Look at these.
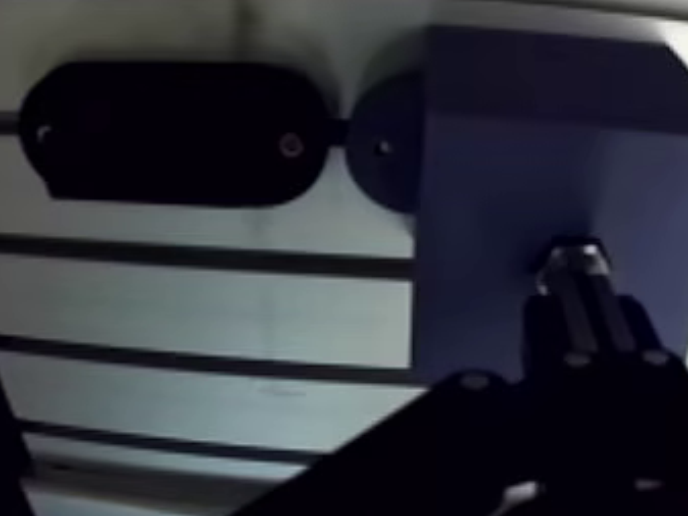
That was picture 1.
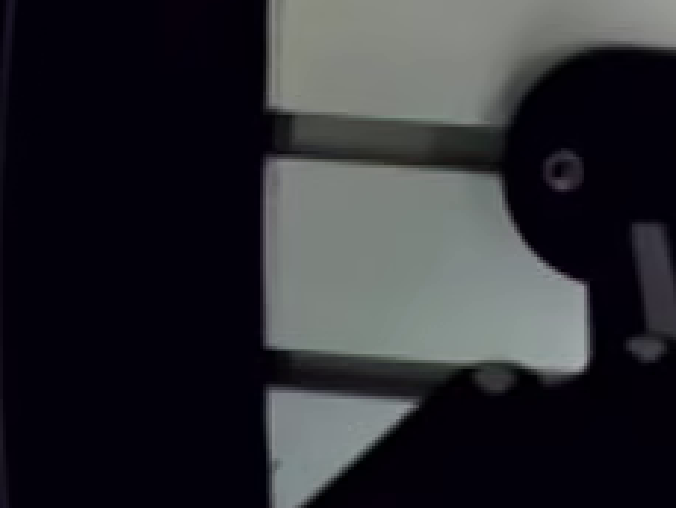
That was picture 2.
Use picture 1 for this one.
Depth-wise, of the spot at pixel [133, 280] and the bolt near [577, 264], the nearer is the bolt near [577, 264].
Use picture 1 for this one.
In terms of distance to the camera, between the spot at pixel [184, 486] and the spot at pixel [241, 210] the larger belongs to the spot at pixel [184, 486].
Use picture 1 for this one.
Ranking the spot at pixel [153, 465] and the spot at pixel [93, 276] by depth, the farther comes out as the spot at pixel [153, 465].
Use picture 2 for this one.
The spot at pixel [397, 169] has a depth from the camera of 21.8 centimetres.
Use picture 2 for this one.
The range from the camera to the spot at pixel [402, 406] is 23.5 centimetres.
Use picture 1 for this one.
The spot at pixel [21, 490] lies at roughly 34.8 centimetres from the camera.
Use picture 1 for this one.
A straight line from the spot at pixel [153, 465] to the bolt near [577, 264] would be 24.0 centimetres long.
